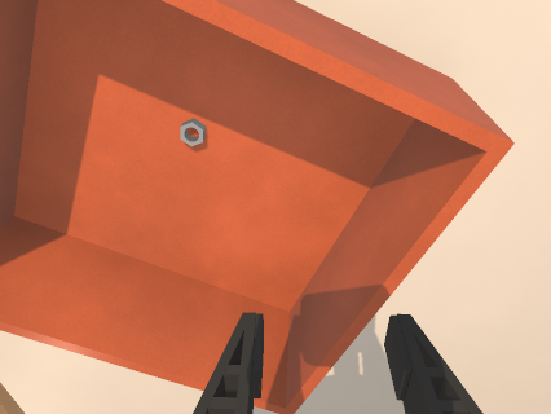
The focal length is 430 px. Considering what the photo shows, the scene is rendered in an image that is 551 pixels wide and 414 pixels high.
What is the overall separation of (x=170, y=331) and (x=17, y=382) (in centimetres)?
17.3

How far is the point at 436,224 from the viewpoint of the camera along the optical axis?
136 mm

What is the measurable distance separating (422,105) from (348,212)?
94mm

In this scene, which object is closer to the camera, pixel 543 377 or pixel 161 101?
pixel 161 101

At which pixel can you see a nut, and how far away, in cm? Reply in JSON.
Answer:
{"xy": [188, 136], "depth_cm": 18.5}

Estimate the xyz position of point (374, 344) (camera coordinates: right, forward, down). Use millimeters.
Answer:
(59, 257, 82)

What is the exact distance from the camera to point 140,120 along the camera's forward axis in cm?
18.5

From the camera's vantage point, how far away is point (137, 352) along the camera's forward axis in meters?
0.186

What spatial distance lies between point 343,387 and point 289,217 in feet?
0.458

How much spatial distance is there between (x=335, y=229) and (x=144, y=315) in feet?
0.324

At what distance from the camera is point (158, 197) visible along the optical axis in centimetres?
20.6

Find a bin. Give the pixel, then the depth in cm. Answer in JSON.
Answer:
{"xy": [167, 215], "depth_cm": 21.1}

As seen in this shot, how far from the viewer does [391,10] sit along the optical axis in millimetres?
159

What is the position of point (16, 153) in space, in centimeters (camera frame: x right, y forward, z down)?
(-11.4, 19.3, -2.4)

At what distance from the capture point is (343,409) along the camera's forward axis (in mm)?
295

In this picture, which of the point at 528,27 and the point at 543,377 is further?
the point at 543,377

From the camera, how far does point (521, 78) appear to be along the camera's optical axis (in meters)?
0.169

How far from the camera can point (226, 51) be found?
16.7cm
